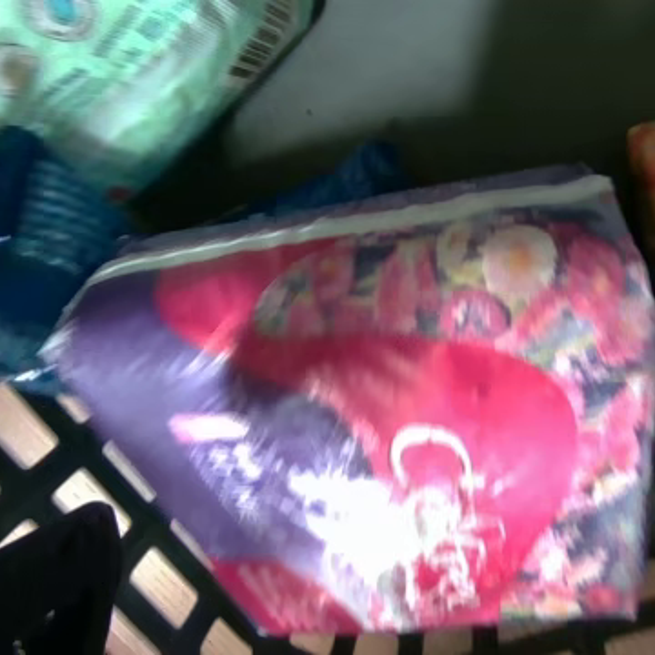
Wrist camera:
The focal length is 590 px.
Before approaching the blue packet @ (x=42, y=233), the arm must first move 3 inches left and 1 inch up.
Going by the hand-eye camera, the hand must shift toward the pale green packet @ (x=115, y=73) up.
Along the tool axis, the pale green packet @ (x=115, y=73) sits beyond the tool tip by 3 inches.
